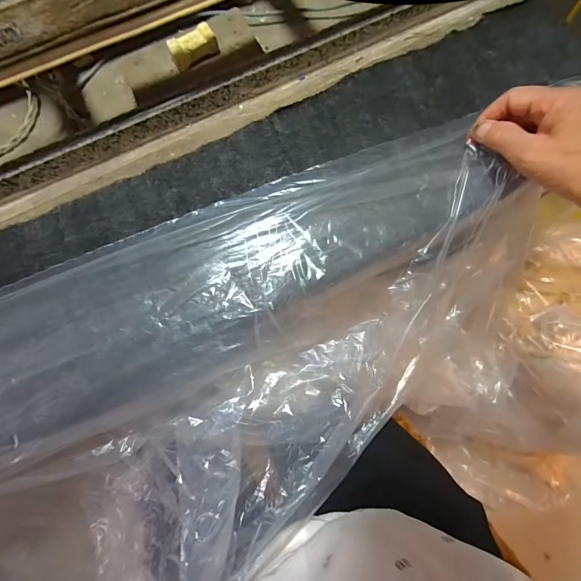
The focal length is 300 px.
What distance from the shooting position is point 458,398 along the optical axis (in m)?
0.520

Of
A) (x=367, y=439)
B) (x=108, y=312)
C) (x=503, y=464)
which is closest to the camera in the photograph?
(x=108, y=312)

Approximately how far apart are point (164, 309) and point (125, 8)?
0.241 meters

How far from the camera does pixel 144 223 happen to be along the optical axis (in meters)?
0.303

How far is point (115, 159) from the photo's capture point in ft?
1.062

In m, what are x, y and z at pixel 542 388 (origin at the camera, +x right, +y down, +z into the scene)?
(0.512, 0.200, 0.608)

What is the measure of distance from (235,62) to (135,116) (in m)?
0.119

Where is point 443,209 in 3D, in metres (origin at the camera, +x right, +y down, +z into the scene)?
(0.154, -0.082, 0.301)

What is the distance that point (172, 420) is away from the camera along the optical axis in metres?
0.332

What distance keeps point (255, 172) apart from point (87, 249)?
186 mm

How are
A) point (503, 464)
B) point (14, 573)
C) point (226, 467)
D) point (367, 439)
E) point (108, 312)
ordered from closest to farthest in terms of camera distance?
point (108, 312) → point (226, 467) → point (367, 439) → point (14, 573) → point (503, 464)

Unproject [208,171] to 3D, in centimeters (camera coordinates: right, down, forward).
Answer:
(-8.6, -12.5, 31.4)

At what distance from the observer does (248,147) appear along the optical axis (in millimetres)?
317

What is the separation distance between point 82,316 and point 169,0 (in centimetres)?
28.0

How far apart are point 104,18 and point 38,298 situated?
0.242m

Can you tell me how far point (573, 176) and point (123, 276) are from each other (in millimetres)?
394

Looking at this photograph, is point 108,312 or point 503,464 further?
point 503,464

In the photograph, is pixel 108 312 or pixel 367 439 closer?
pixel 108 312

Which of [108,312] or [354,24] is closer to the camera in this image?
[108,312]

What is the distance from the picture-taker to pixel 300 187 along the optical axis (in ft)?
0.998

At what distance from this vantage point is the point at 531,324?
61.4 cm

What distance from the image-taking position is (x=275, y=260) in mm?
286

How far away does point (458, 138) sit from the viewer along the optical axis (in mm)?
311
